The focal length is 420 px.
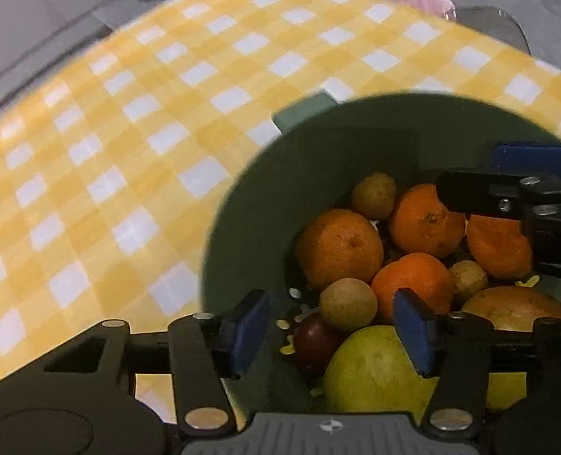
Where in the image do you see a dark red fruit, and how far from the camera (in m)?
[311, 343], 0.196 m

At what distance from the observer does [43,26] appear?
1.241 meters

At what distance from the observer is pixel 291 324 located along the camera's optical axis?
0.218 meters

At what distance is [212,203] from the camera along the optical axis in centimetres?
27.5

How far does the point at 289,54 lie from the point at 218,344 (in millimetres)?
309

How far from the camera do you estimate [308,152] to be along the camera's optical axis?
208 millimetres

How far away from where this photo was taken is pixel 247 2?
41.4 centimetres

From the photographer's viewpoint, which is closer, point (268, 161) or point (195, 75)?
point (268, 161)

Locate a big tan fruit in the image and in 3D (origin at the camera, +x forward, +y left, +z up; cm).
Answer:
(512, 307), at (15.8, -9.9, -3.6)

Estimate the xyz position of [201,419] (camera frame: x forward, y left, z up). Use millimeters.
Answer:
(66, 14, -33)

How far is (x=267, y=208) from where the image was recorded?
20.4cm

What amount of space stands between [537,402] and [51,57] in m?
1.590

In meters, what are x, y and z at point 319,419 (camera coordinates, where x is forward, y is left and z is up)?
(0.065, -0.006, -0.033)

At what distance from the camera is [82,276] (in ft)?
0.859

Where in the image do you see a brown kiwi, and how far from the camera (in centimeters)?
(348, 302), 18.8 centimeters

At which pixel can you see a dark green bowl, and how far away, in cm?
(244,229), 19.1 cm

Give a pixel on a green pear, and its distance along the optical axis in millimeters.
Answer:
(373,374), 152 millimeters

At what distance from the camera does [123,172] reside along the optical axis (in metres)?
0.305

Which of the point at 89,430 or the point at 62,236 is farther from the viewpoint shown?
the point at 62,236

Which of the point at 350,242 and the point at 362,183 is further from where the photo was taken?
the point at 362,183

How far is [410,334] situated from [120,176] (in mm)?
259

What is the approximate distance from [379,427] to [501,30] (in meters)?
0.681
